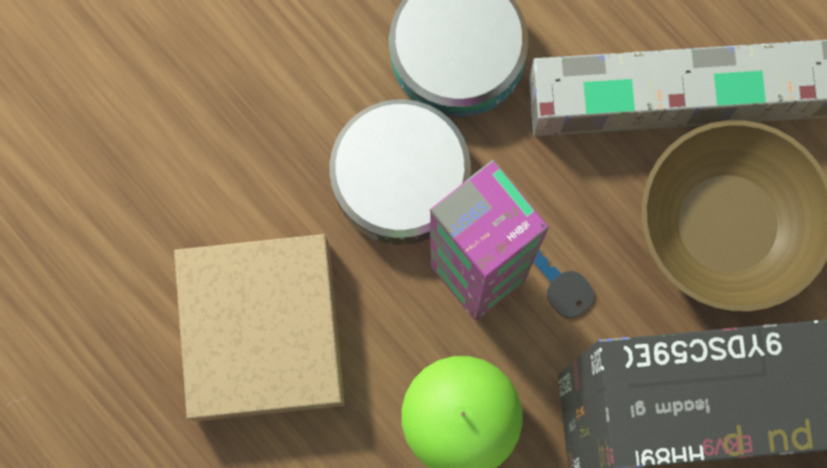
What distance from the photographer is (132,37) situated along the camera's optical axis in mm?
892

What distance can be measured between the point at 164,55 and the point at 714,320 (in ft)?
1.252

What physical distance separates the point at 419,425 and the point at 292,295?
11.0 cm

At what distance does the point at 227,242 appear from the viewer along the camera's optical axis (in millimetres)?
869

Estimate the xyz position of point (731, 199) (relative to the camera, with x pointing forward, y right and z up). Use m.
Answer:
(0.864, 0.196, 0.021)

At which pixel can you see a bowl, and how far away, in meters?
(737, 215), 0.862 meters

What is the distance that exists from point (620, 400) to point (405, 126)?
10.70 inches

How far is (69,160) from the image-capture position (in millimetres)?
879

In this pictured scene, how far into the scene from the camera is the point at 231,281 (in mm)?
829

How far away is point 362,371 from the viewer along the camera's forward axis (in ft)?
2.800

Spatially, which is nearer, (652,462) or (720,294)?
(652,462)

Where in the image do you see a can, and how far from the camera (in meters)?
(397, 169), 0.839 meters

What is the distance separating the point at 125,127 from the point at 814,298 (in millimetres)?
441

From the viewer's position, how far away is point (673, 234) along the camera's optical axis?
33.76 inches

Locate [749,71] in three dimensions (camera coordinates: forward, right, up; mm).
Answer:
(835, 200, 97)

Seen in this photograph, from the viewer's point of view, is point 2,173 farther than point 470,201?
Yes

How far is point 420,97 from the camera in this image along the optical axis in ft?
2.807

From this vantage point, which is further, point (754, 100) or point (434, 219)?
point (754, 100)

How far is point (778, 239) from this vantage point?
0.858 metres
